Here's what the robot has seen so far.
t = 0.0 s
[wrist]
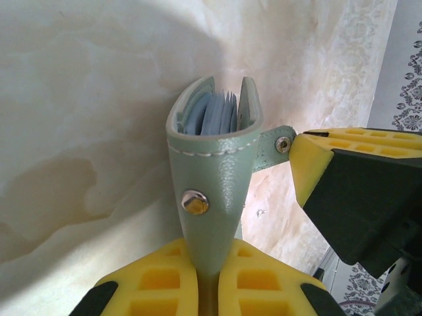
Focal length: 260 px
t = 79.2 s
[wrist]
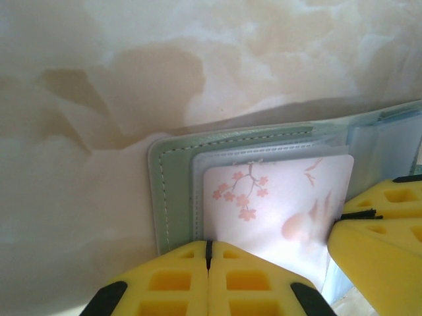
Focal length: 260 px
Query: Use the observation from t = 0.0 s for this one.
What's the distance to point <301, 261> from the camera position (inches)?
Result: around 14 in
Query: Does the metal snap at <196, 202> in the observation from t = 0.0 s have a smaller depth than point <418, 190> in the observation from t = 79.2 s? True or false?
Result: true
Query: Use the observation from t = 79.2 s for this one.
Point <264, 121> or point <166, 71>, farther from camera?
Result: point <264, 121>
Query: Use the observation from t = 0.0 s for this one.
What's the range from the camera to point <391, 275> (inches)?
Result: around 5 in
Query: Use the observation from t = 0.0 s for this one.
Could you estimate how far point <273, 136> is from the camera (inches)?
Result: around 6 in
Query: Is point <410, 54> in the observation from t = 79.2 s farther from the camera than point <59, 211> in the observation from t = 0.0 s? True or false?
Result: true
